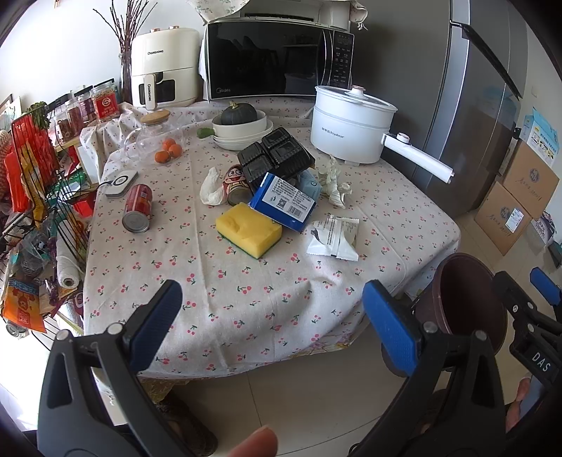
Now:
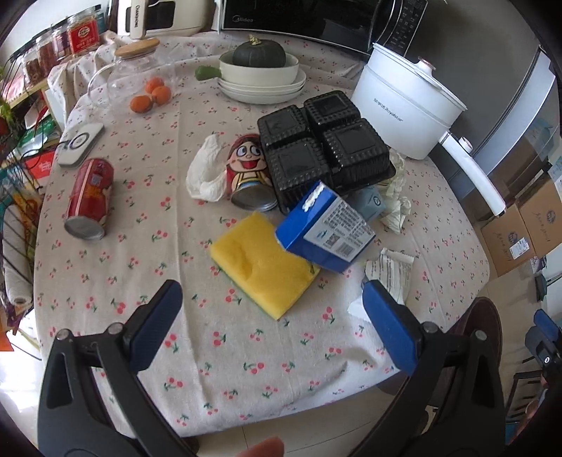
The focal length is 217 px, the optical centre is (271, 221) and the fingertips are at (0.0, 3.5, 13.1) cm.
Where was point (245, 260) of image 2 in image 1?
[235, 224]
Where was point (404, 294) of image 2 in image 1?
[350, 238]
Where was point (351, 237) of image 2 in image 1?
[294, 201]
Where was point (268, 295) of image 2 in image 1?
[250, 238]
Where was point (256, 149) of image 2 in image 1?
[239, 171]
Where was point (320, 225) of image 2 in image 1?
[270, 193]
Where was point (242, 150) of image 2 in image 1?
[231, 173]
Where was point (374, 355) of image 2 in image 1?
[332, 278]
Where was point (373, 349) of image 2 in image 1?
[330, 274]
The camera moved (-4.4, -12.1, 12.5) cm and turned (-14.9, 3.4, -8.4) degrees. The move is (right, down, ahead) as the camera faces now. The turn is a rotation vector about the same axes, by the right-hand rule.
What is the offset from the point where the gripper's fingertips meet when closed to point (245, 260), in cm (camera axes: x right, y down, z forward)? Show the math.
Match in image 1: (235, 224)
Lens distortion: small
Corrected for the turn = (235, 224) rotated by (14.9, -3.4, 8.4) degrees = (224, 160)
Parallax in y = 160 - 260 = -100 px
Pixels from centre = 160 - 221 = -61 px
Depth = (focal length × move down - pixels from centre × move ahead) / parallax = (217 × (-12.1) - (-61) × 12.5) / (-100) = (-2625.7 - (-762.5)) / (-100) = -1863.2 / (-100) = 18.6 cm
Right of the camera = (x - centre x) × depth / focal length = (245 - 271) × 18.6 / 217 = -2.2 cm
Down from the camera = (y - centre y) × depth / focal length = (260 - 221) × 18.6 / 217 = 3.3 cm
Offset = (right, down, depth) - fingertips = (-2.2, 3.3, 18.6) - (0.0, 3.5, 13.1) = (-2.2, -0.2, 5.5) cm
Is that point where the fingertips would close? no
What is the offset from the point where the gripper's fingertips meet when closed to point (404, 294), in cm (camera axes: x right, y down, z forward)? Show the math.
Match in image 1: (350, 238)
Lens distortion: too large to triangulate
Depth by eye ≈ 19.0 cm
Right of the camera ≈ 14.2 cm
Down from the camera ≈ 7.7 cm
Offset = (right, down, depth) - fingertips = (14.2, 7.7, 19.0) - (0.0, 3.5, 13.1) = (14.2, 4.2, 5.9) cm
Is that point where the fingertips would close? no
